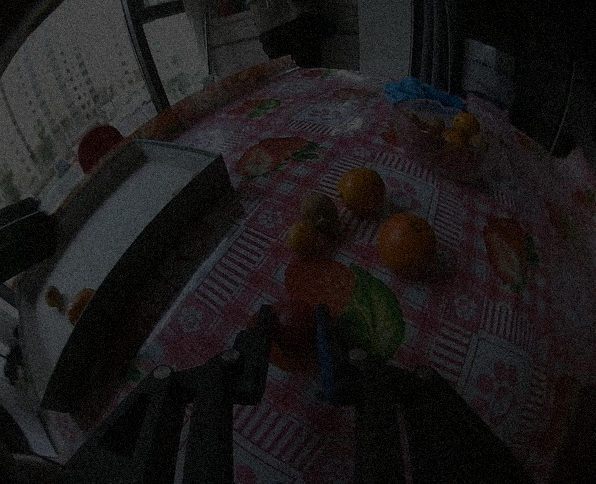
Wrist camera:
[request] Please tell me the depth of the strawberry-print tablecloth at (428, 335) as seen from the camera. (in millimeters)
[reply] It's roughly 112 mm from the lens.
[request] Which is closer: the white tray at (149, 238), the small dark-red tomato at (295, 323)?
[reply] Pretty sure it's the small dark-red tomato.
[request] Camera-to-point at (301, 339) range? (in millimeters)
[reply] Depth: 109 mm.
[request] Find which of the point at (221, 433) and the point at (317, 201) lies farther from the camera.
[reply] The point at (317, 201) sits farther back.
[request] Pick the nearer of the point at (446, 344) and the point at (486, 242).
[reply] It's the point at (446, 344).
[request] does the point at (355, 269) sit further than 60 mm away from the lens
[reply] yes
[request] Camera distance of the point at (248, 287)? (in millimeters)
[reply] That's 143 mm.
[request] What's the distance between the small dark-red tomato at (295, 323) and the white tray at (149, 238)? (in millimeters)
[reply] They're about 121 mm apart.
